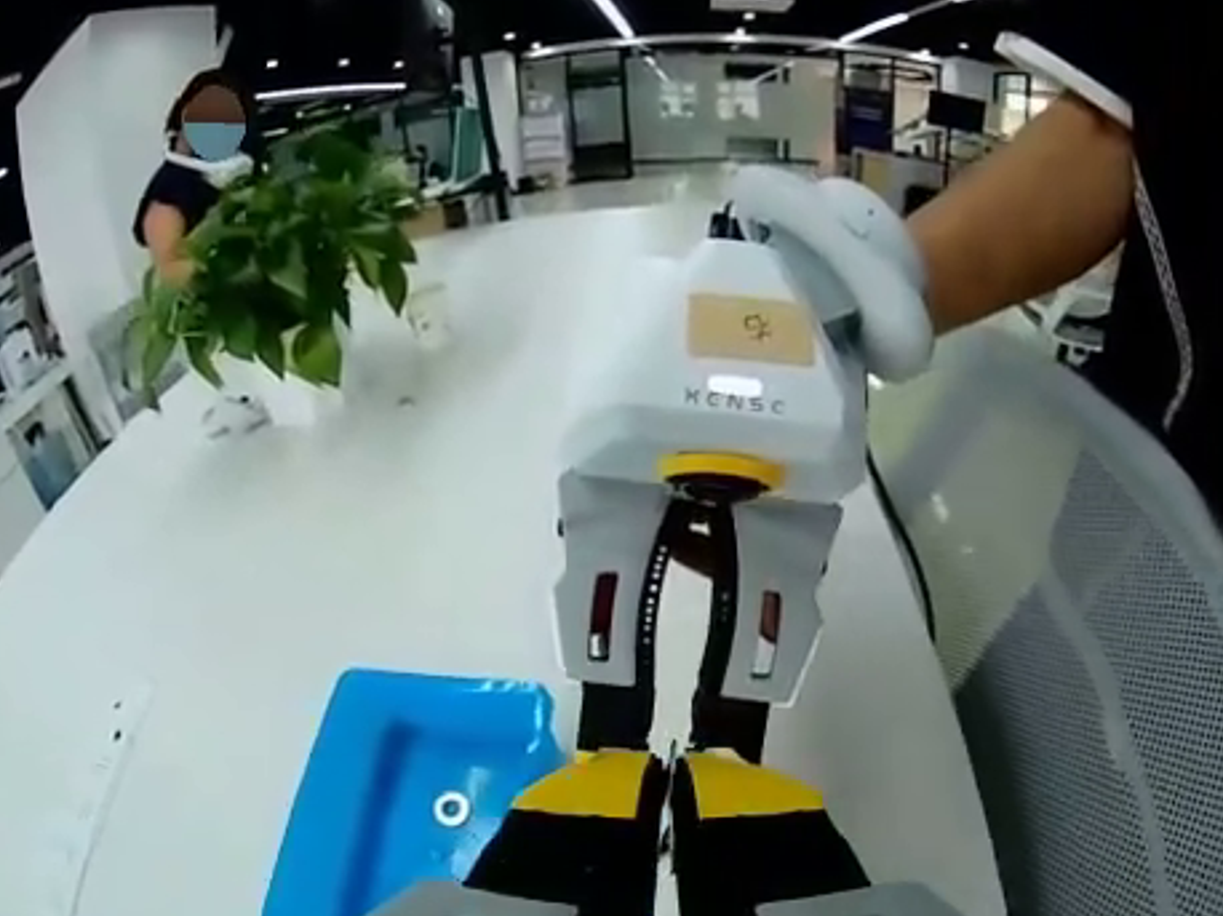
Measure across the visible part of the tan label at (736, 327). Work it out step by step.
Actual span ~ 2.5 cm
Endpoints: (687, 323), (812, 335)
Apparent span = sqrt((812 - 687)**2 + (335 - 323)**2) = 126 px
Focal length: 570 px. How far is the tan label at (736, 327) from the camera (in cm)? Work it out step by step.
Depth = focal length * actual span / apparent span = 570 * 2.5 / 126 = 11.3 cm
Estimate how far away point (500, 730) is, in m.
0.271
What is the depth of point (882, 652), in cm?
31.7
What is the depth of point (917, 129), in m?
4.137
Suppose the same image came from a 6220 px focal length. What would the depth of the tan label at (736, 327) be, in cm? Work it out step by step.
Depth = focal length * actual span / apparent span = 6220 * 2.5 / 126 = 123.4 cm
